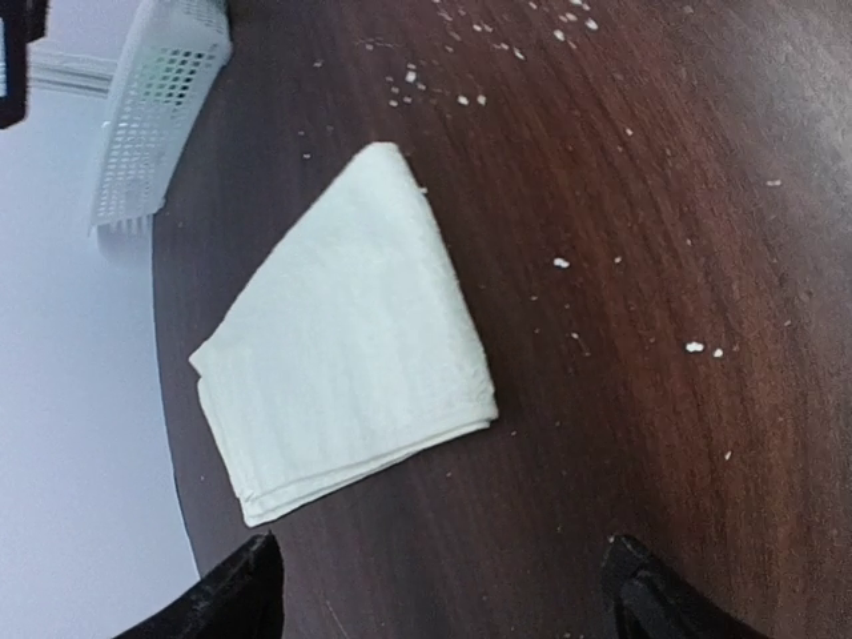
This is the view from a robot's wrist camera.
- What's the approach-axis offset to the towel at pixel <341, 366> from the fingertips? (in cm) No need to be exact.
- 11 cm.
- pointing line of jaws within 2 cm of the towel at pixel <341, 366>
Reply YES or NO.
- NO.
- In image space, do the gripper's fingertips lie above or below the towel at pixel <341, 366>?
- Below.
